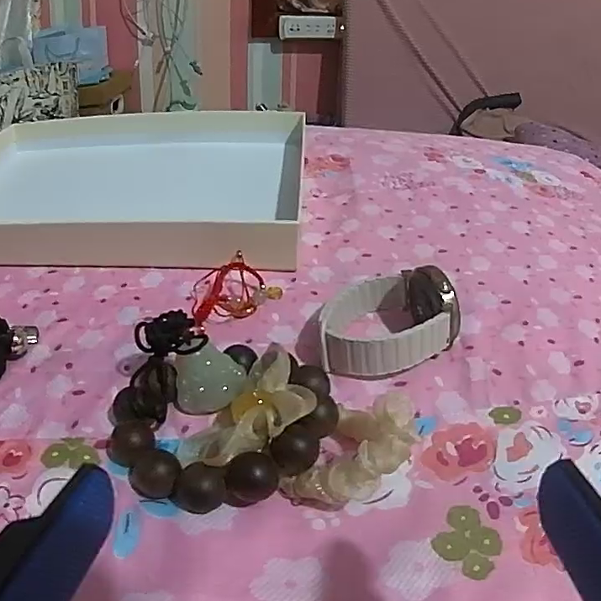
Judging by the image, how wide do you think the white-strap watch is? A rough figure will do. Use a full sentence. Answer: The real width of the white-strap watch is roughly 71mm.
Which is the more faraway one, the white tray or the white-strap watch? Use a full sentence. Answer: From the camera's viewpoint, the farther of the white tray and the white-strap watch is the white tray.
